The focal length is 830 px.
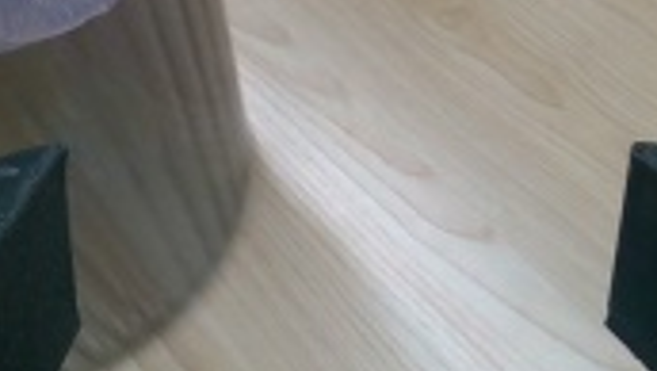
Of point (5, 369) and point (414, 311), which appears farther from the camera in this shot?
point (414, 311)

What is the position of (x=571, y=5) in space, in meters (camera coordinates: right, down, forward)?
(0.099, -0.074, 0.344)

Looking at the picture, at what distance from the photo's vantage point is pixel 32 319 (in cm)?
8.2

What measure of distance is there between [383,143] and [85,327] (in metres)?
0.129

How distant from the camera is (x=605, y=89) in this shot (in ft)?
1.064

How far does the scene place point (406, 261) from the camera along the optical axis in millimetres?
299

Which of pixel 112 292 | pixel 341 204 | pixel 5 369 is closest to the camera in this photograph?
pixel 5 369

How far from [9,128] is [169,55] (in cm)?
5.1

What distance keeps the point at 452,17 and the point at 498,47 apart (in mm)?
24

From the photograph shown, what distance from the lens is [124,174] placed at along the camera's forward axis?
0.781ft

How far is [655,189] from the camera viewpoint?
0.303ft

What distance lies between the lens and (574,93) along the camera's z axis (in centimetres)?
32.4

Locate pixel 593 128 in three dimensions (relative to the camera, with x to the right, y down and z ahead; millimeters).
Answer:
(99, -22, 317)

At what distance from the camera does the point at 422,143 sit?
12.60 inches

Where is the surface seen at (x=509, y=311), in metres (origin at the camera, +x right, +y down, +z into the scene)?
(0.061, 0.043, 0.289)

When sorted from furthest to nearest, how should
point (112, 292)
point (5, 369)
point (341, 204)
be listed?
point (341, 204), point (112, 292), point (5, 369)

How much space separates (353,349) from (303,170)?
0.072 m

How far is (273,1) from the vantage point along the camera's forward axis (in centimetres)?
35.7

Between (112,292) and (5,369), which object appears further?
(112,292)

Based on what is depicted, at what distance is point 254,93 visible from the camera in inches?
13.24

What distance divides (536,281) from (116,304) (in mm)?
143

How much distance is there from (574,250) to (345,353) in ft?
0.287

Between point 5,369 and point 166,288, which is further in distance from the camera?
point 166,288
